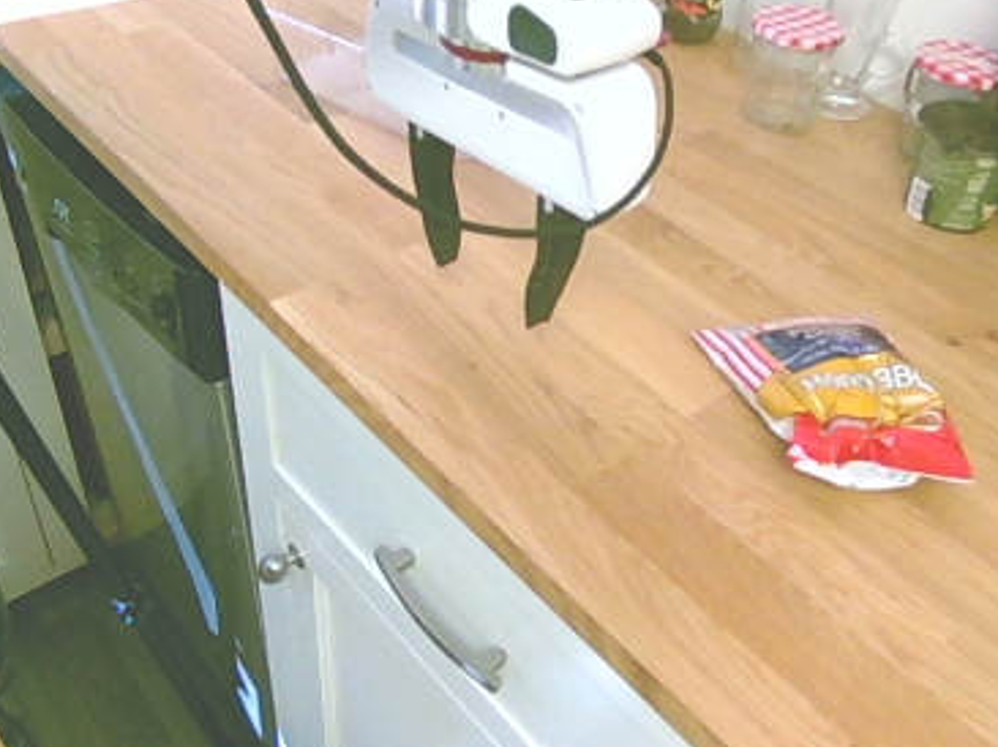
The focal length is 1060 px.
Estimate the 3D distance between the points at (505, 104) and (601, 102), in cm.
7.2
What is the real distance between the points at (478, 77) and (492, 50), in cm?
3.1
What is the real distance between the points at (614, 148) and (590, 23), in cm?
6.1
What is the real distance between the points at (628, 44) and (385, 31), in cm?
17.0
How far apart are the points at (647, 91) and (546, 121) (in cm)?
5.4
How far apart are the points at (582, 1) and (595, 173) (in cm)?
8.1
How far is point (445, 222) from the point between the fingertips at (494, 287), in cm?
5.1
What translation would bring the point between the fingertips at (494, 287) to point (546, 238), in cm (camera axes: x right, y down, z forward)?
3.4, -2.6, -7.2
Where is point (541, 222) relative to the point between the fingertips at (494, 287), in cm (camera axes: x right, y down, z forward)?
3.1, -3.4, -7.4
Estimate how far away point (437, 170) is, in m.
0.633
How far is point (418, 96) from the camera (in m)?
0.606
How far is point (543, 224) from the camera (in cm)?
58.1
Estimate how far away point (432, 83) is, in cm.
59.2
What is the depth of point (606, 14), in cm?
50.1
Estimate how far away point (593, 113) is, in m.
0.503
